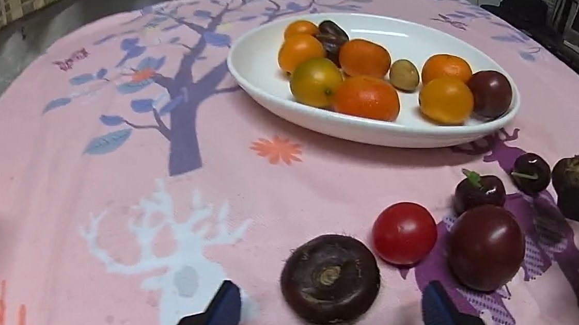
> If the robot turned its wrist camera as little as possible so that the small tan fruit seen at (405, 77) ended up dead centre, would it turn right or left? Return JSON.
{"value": "right"}
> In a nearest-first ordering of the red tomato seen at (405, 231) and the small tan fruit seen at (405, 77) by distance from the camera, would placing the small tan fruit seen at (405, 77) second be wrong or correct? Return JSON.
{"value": "correct"}
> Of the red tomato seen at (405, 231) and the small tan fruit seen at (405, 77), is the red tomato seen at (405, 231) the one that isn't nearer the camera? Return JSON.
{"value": "no"}
